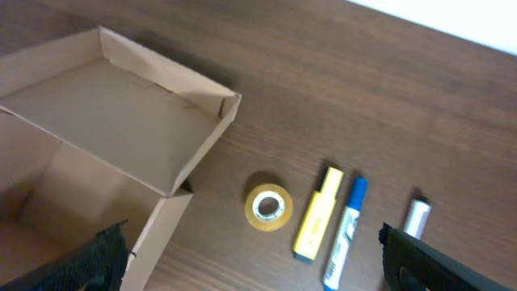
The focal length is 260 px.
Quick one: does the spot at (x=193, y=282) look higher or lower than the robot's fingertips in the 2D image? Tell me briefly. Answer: In the 2D image, the spot at (x=193, y=282) appears lower than the robot's fingertips.
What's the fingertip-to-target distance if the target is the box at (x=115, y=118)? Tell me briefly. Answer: 0.241 metres from the fingertips.
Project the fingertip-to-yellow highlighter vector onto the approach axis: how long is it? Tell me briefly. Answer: Roughly 0.182 metres ahead of the tips.
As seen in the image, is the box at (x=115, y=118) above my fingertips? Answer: Yes.
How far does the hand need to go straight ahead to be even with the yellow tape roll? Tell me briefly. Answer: That'd be 0.170 metres.
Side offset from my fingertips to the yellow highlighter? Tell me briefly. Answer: For the yellow highlighter: 0.077 metres to the right.
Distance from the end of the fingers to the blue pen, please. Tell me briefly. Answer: About 0.248 metres from the blue pen.
